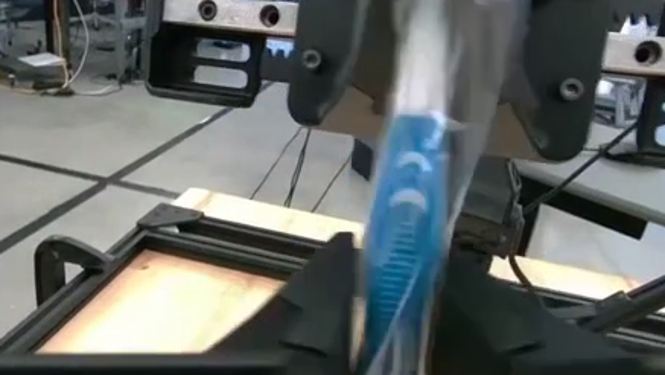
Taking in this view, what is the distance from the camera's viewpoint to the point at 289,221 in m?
0.659

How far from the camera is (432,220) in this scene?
0.080 metres

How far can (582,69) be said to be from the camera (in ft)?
0.359

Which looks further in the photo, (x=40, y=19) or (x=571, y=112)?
(x=40, y=19)

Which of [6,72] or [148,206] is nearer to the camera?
[148,206]

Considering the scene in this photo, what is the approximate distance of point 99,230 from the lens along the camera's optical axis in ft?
6.878

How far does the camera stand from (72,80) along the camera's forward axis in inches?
154.55

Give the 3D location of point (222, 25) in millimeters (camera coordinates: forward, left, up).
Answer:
(142, 32, 48)

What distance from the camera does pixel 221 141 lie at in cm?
329.6

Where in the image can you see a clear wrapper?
[402,188]

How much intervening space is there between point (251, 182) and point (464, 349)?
2.755 meters

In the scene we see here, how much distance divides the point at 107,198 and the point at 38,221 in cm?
33.1

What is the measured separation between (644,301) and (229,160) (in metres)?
2.699

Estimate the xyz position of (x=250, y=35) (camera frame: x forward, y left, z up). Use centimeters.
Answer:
(14.6, 2.5, 4.6)

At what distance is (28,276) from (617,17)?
2.042 meters

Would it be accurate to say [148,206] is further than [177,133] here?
No

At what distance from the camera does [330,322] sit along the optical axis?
68 millimetres

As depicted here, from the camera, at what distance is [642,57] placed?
4.88 inches
